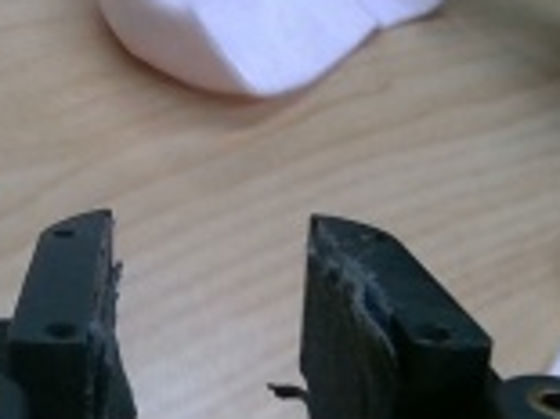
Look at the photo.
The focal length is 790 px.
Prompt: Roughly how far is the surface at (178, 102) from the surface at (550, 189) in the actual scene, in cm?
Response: approximately 13.1 cm

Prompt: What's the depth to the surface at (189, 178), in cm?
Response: approximately 20.3 cm

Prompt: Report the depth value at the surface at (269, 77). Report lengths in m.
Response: approximately 0.229 m

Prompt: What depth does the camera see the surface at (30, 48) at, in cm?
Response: approximately 21.2 cm

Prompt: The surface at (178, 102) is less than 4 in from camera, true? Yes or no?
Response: no

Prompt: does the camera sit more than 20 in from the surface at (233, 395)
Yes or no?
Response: no

